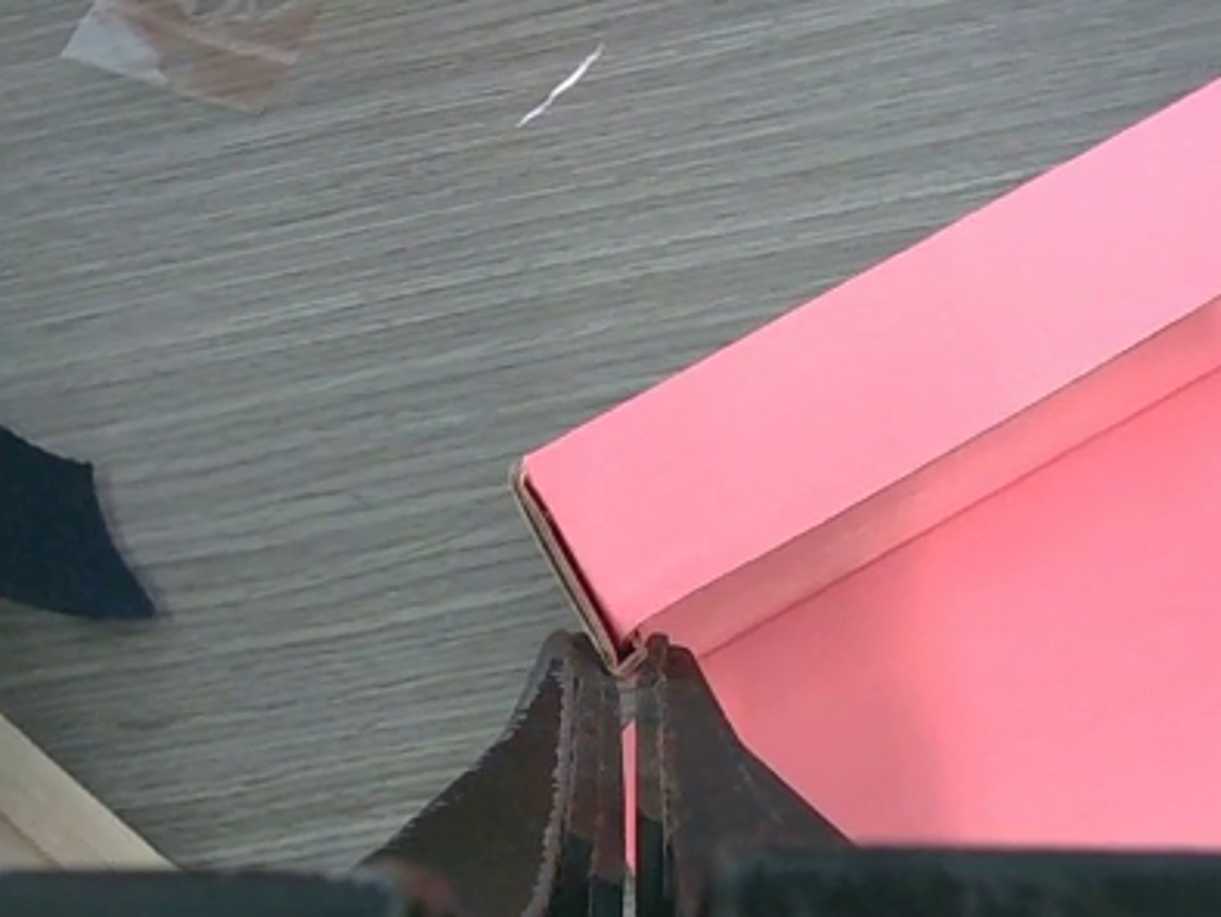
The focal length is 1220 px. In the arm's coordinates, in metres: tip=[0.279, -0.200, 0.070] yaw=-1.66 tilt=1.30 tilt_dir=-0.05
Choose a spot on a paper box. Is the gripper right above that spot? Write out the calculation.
Paper box: at (1033, 556)
Spot straight below the gripper: (626, 678)
Error right in the image ≈ 0.060 m
Error up in the image ≈ 0.034 m
Image right, in the arm's axes = (cos(yaw), sin(yaw)) = (cos(-1.66), sin(-1.66)) = (-0.089, -0.996)
Image up, in the arm's axes = (-sin(yaw), cos(yaw)) = (0.996, -0.089)
Move = error right × image right + error up × image up = 0.060 × (-0.089, -0.996) + 0.034 × (0.996, -0.089) = (0.029, -0.063) m
New position = tip + move = (0.279, -0.200) + (0.029, -0.063) = (0.308, -0.263) m
Distance to move = √(0.029² + (-0.063)²) = 0.069 m
Lined up (within 0.02 m)? 0.069 ≥ 0.02, so no
